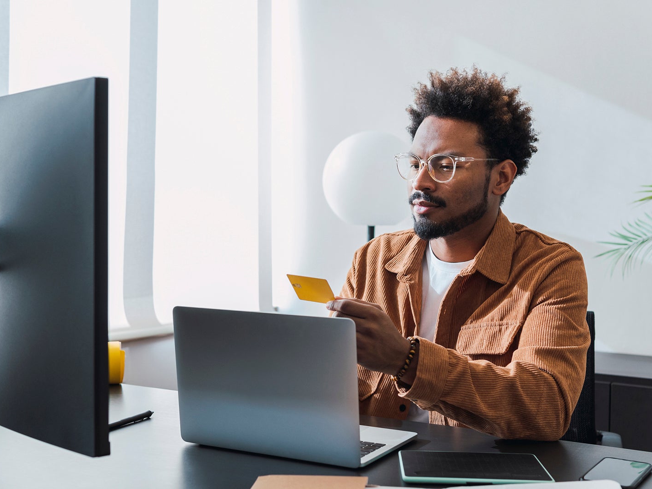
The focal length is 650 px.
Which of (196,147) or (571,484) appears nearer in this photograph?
(571,484)

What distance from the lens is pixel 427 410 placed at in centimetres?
153

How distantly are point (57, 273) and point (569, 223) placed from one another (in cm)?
286

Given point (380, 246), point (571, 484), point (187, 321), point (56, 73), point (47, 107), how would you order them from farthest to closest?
1. point (56, 73)
2. point (380, 246)
3. point (187, 321)
4. point (571, 484)
5. point (47, 107)

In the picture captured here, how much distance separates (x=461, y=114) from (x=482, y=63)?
177 centimetres

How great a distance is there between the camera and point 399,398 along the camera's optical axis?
1518mm

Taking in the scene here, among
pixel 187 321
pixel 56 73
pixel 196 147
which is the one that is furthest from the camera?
pixel 196 147

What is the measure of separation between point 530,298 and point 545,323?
0.09 metres

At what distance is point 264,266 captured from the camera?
382 cm

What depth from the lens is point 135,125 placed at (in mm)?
2891

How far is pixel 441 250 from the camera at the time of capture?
5.69ft

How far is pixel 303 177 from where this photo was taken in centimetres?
392

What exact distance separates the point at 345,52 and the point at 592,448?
3032 mm

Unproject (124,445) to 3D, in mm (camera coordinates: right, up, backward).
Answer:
(-351, -351, -1125)

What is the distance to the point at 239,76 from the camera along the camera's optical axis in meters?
3.60

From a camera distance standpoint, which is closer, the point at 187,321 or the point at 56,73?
the point at 187,321

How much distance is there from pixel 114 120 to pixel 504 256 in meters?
1.88

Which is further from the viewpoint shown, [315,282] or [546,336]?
[546,336]

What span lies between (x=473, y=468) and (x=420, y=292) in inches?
29.1

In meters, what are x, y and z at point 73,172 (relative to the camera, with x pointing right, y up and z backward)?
(-0.25, 0.07, -0.63)

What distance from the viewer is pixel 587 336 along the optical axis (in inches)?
55.6

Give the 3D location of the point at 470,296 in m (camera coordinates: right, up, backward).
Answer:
(0.35, -0.13, -1.58)

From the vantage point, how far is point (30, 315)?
700mm
